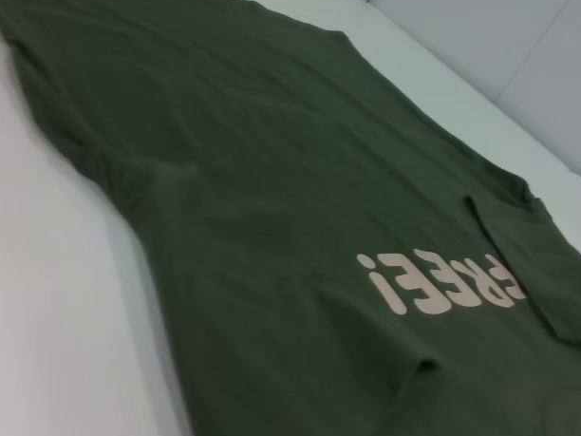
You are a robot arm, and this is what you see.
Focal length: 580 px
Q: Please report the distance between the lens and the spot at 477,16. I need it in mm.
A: 1082 mm, roughly.
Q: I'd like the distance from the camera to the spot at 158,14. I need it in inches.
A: That's 21.8 in.
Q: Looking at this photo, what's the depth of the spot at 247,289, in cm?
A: I'd estimate 28.8 cm.
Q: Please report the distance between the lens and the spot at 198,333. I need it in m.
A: I'd estimate 0.251 m.
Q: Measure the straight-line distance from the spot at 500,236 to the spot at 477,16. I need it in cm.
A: approx 70.4 cm
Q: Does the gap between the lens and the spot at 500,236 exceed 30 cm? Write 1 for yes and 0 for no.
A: 1
